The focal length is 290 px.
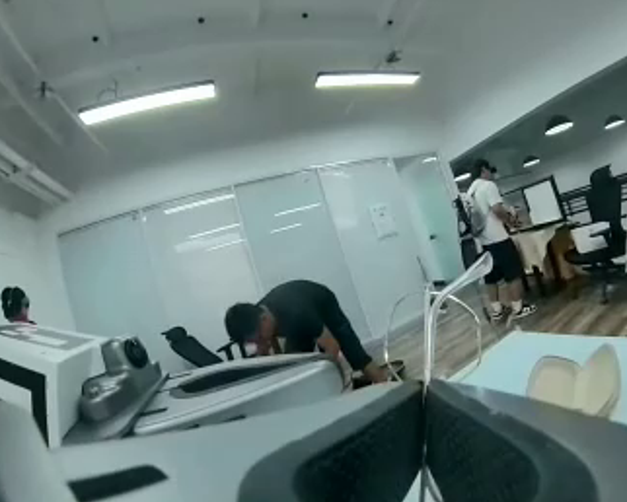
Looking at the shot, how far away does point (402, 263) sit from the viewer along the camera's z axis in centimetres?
384.9

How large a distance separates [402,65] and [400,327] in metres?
3.622

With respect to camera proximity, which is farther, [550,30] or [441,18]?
[441,18]

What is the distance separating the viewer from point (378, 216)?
3868mm

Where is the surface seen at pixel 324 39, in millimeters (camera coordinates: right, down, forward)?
(-33, -2243, 2813)

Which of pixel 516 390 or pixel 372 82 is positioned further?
pixel 372 82

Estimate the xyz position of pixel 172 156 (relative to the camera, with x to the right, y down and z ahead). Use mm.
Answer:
(-1706, -1065, 3493)

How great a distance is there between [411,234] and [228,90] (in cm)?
305.6

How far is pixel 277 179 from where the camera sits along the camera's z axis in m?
3.695

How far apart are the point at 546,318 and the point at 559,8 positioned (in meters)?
3.263

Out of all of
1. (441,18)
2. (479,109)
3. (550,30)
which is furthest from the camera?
(479,109)

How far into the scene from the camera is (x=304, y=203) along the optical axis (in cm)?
372.7

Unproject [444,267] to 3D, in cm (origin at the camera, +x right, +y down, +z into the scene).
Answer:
(188.7, 25.9, 398.3)

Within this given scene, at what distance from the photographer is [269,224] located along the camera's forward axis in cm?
363.1

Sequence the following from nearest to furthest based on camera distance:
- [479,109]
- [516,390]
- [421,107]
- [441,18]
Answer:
1. [516,390]
2. [441,18]
3. [479,109]
4. [421,107]

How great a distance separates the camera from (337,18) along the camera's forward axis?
2.813 metres

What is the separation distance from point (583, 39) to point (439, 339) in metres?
3.504

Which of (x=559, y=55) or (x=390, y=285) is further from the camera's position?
(x=390, y=285)

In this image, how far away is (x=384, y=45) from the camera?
9.793 ft

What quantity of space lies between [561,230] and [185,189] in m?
4.232

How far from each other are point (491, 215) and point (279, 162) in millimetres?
2593

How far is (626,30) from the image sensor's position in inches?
47.50

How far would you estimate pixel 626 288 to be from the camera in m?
1.525
